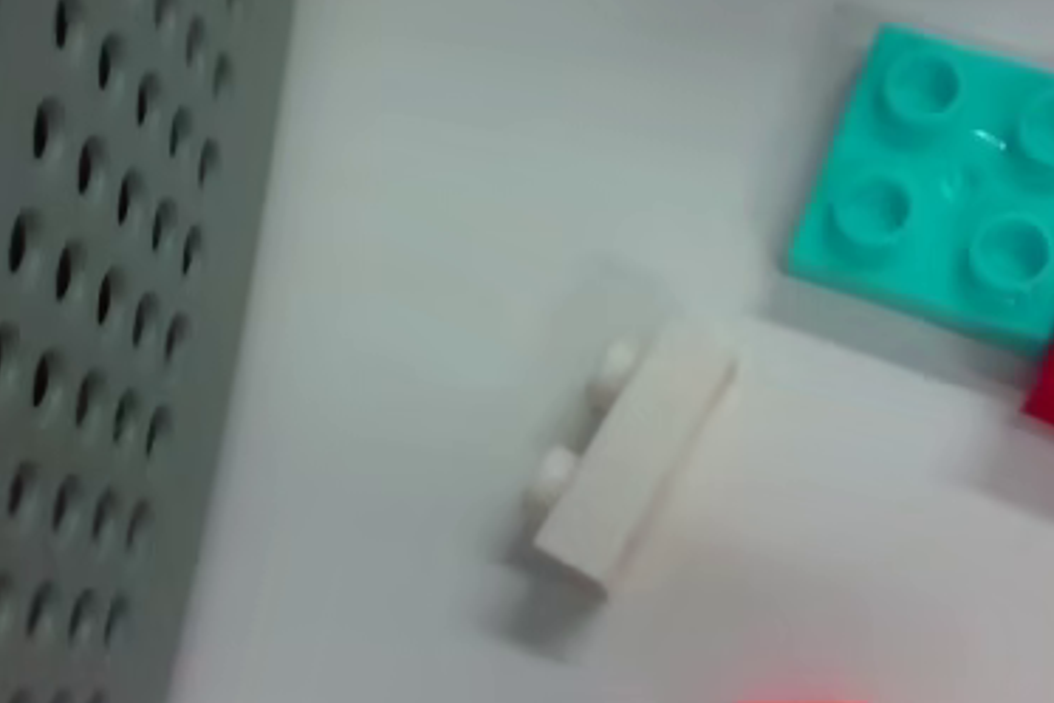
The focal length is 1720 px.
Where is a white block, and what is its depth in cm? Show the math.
Location: (597, 492)
Edges: (556, 559), (691, 325)
Apparent size = √((691 − 556)² + (559 − 325)²) = 270 px
True size ≈ 3.2 cm
Depth = focal length × true size / apparent size = 1720 × 3.2 / 270 = 20.4 cm
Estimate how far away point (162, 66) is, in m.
0.173
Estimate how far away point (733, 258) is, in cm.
21.5
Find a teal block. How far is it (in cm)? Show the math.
Location: (967, 170)
Edges: (920, 314), (1005, 59)
Apparent size = √((1005 − 920)² + (314 − 59)²) = 269 px
True size ≈ 3.2 cm
Depth = focal length × true size / apparent size = 1720 × 3.2 / 269 = 20.5 cm
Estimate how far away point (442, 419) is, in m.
0.219
